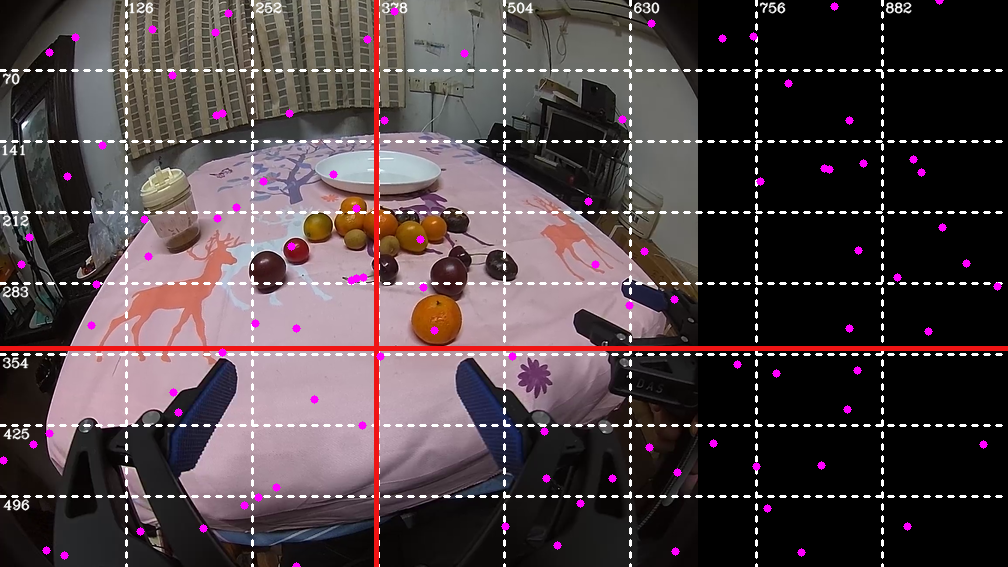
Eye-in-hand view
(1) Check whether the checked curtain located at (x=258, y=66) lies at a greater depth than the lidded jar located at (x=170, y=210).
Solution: Yes
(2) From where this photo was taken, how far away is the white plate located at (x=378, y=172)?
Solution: 21.9 in
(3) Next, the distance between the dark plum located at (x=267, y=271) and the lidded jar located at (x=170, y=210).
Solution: 8.1 in
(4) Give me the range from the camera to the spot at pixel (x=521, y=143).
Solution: 45.6 in
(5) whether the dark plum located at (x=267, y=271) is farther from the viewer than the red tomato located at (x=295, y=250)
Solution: No
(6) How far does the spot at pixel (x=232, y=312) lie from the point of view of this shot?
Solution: 10.3 in
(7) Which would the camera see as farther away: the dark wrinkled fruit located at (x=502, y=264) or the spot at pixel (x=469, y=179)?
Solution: The spot at pixel (x=469, y=179)
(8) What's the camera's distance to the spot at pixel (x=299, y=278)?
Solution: 11.8 in
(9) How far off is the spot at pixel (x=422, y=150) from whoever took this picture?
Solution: 28.0 in
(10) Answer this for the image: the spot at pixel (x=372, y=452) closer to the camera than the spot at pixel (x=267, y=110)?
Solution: Yes
